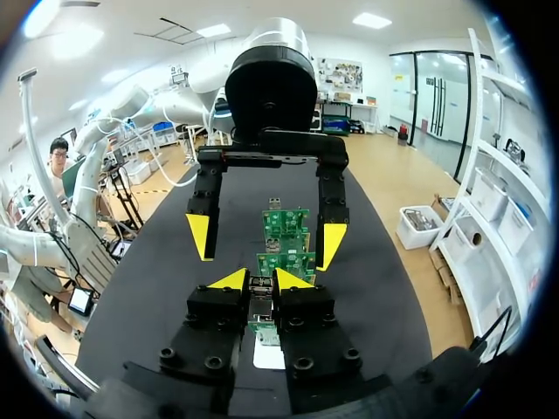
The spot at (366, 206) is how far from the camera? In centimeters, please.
46.1
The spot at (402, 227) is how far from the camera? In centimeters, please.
118.3
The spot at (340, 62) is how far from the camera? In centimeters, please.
303.8
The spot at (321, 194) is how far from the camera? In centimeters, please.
14.4
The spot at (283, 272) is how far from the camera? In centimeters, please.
10.5
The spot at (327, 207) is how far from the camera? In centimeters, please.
13.9
